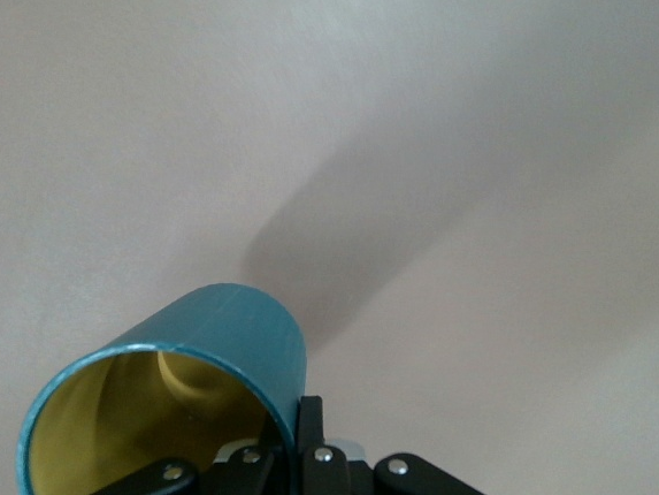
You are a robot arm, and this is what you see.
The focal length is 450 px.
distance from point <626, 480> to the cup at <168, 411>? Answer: The distance of point <626, 480> from the cup at <168, 411> is about 34.2 cm.
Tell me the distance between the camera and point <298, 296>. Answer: The camera's distance to point <298, 296> comes out to 28.0 cm.
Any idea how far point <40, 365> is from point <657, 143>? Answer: In the real scene, point <40, 365> and point <657, 143> are separated by 41.2 cm, point to point.
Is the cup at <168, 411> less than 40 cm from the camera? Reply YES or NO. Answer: YES
